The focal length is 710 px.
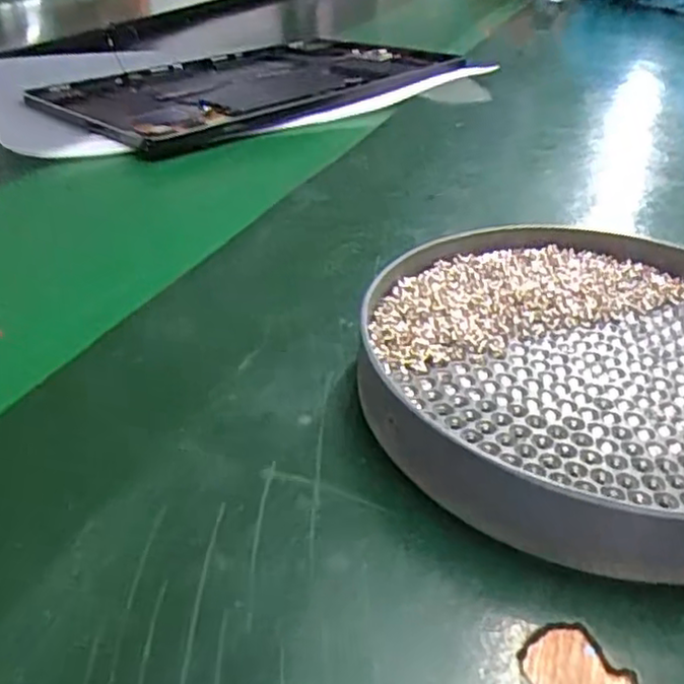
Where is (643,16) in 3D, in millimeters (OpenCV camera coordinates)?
(302, -326, 712)

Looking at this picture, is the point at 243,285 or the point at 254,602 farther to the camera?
the point at 243,285

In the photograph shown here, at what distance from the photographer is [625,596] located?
12.8cm

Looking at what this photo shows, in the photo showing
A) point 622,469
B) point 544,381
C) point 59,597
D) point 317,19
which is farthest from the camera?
point 317,19

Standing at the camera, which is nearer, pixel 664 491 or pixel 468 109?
pixel 664 491

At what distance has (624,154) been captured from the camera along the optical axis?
3.635 feet

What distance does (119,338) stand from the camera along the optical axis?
0.186 m

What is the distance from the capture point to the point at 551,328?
0.186m

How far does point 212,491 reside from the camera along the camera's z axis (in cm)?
14.6

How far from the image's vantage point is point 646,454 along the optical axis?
0.148 meters

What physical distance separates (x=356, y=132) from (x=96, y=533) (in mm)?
318

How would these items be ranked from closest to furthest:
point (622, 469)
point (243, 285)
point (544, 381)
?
1. point (622, 469)
2. point (544, 381)
3. point (243, 285)

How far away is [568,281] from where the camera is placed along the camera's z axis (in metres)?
0.202

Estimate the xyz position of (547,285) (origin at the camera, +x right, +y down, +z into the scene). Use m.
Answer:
(0.058, -0.016, 0.199)

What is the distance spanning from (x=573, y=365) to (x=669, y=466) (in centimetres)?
3.6

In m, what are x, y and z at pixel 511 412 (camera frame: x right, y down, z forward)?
(0.038, 0.016, 0.158)

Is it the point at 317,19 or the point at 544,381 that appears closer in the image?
the point at 544,381

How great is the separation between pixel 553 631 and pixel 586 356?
0.075m

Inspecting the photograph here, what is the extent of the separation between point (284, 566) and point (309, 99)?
0.326 m

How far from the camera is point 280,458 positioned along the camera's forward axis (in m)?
0.155

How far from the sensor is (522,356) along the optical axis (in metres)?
0.176

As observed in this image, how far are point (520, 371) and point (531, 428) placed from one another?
0.021m

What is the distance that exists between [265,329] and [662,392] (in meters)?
0.104
